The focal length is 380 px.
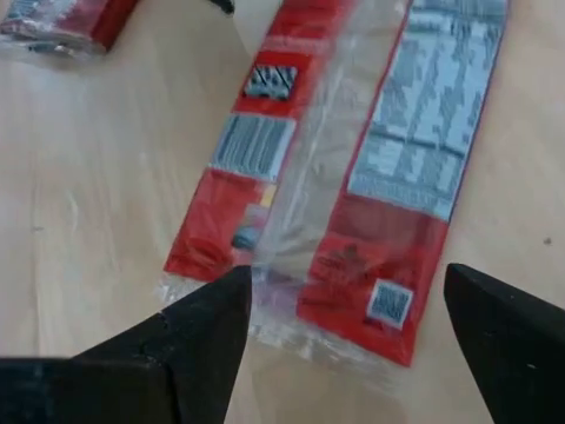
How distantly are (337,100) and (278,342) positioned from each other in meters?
0.097

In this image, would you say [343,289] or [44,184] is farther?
[44,184]

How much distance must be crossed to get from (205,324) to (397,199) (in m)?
0.086

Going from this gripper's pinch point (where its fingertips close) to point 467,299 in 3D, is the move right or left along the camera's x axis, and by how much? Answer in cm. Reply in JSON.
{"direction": "right", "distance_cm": 2.7}

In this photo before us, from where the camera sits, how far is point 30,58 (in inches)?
10.30

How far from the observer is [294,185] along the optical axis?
14.8 centimetres

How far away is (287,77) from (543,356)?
13.9 centimetres

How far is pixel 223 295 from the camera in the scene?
8.4 cm

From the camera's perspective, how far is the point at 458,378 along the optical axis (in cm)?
11.7

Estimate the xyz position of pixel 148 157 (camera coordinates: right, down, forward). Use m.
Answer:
(-0.066, -0.027, 0.195)

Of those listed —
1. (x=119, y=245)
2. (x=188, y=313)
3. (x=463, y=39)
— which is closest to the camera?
(x=188, y=313)

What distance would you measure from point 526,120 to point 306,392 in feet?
0.425

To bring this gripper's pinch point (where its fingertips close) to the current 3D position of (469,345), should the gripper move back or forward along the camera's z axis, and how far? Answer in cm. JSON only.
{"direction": "back", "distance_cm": 1.9}

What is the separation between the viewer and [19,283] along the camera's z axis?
194 millimetres

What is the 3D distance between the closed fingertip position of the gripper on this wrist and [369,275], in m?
0.024

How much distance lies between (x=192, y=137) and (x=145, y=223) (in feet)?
0.154

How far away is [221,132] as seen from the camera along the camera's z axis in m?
0.169

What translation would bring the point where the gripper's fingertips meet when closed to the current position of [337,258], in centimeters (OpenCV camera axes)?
(0.1, -0.3, 2.6)

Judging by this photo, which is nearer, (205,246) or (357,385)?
(357,385)

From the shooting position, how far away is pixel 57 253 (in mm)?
193

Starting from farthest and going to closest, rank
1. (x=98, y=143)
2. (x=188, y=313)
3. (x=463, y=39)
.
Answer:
(x=98, y=143), (x=463, y=39), (x=188, y=313)

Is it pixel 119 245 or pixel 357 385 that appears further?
pixel 119 245

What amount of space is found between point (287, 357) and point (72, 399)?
106 millimetres

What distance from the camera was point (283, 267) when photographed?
140 mm

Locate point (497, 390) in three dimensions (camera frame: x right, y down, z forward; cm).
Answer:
(4.7, 3.9, 7.8)

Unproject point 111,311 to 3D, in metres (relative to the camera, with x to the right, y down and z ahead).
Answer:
(-0.074, 0.043, 0.170)

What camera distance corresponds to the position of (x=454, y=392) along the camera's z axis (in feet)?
0.382
